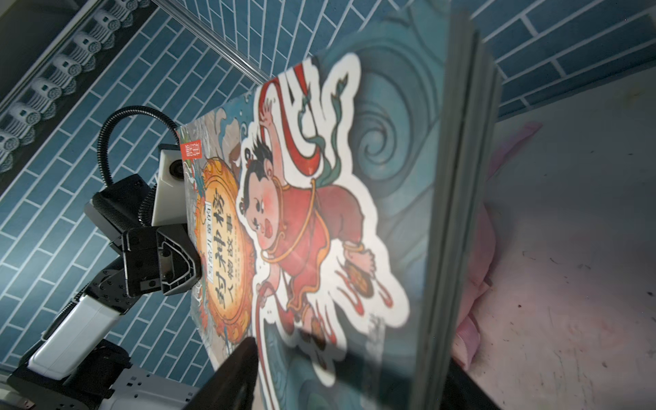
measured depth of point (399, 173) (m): 0.05
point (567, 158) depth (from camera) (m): 0.30
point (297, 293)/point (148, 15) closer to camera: point (297, 293)
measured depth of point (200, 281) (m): 0.20
